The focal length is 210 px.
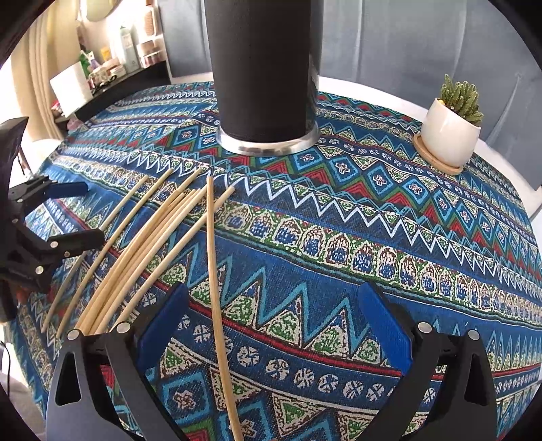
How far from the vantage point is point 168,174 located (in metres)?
0.18

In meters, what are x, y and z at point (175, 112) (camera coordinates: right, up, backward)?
(-0.156, 0.187, -0.283)

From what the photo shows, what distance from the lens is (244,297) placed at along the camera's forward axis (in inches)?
4.48

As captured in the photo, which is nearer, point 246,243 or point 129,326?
point 129,326

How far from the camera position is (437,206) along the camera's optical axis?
0.495 ft

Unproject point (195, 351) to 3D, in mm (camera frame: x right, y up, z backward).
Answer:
(-41, -69, -94)

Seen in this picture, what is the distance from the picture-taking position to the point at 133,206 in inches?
6.27

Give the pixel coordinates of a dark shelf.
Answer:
(111,85)

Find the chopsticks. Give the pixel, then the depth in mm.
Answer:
(152, 237), 137 mm

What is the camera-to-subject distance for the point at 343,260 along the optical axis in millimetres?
126

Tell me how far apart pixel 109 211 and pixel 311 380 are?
0.21 m

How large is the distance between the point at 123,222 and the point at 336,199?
0.577ft

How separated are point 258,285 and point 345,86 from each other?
1.463 ft

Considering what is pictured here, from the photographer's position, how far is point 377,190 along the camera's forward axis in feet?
0.53

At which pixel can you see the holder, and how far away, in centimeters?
[264,68], 12.9 centimeters

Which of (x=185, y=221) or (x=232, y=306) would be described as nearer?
(x=232, y=306)

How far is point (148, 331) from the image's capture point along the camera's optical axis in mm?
63

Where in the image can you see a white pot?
(451, 126)

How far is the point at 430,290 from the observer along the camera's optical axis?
108 mm

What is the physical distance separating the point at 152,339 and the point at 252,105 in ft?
0.59
